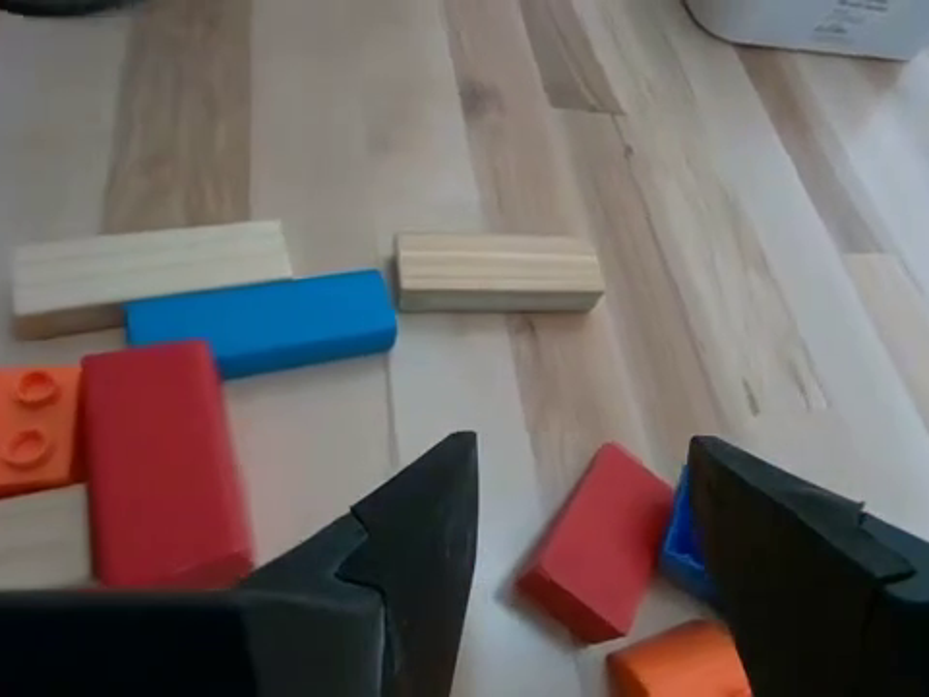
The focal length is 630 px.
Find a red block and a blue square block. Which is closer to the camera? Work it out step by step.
Red block: at (167, 514), depth ≈ 14.5 cm
Blue square block: at (279, 326), depth ≈ 19.1 cm
Comparison: 14.5 < 19.1
Answer: red block
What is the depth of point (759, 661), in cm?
7.9
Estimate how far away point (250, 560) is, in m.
0.15
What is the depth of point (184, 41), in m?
0.26
